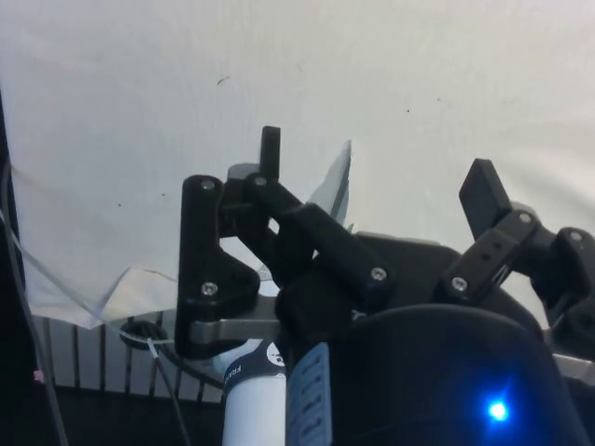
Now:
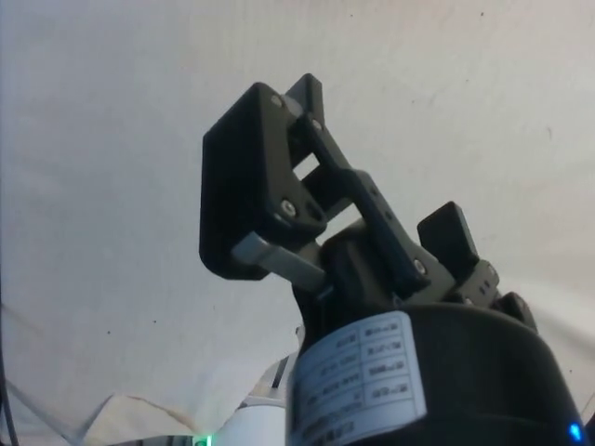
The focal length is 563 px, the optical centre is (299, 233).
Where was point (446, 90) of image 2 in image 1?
out of view
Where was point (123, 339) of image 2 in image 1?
[133, 212]
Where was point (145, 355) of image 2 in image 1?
[156, 228]
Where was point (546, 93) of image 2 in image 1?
out of view
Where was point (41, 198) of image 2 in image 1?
[37, 58]
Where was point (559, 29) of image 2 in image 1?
out of view
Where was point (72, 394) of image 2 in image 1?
[90, 266]
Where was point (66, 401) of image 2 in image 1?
[84, 273]
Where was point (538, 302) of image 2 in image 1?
[560, 175]
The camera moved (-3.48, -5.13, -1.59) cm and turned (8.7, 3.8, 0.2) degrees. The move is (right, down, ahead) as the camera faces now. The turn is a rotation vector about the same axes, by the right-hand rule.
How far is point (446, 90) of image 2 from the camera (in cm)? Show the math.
In image 1: out of view, so can't triangulate
Estimated depth: about 54.9 cm
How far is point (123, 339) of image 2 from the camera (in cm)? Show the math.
In image 1: (133, 212)
Lens distortion: small
Corrected for the turn = (133, 212) rotated by (-8.7, -3.8, -0.2) degrees = (90, 299)
Shift in y = 299 - 339 = -40 px
Pixels from centre = 299 - 233 = 66 px
Depth = (focal length * move down - pixels from centre * move ahead) / shift = (563 * (-5.13) - 66 * (-1.59)) / (-40) = (-2888.19 - (-104.94)) / (-40) = -2783.25 / (-40) = 69.6 cm
